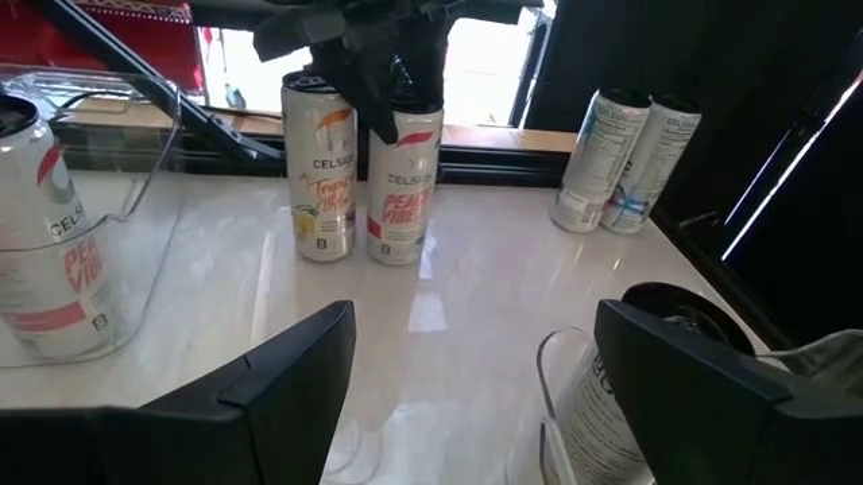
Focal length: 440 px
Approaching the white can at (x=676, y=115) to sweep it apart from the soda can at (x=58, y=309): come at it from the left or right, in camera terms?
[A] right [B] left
[B]
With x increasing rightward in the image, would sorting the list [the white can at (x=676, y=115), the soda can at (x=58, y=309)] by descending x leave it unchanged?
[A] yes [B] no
[A]
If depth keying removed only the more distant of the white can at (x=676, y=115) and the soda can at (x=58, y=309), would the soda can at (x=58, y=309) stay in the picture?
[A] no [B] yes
[B]
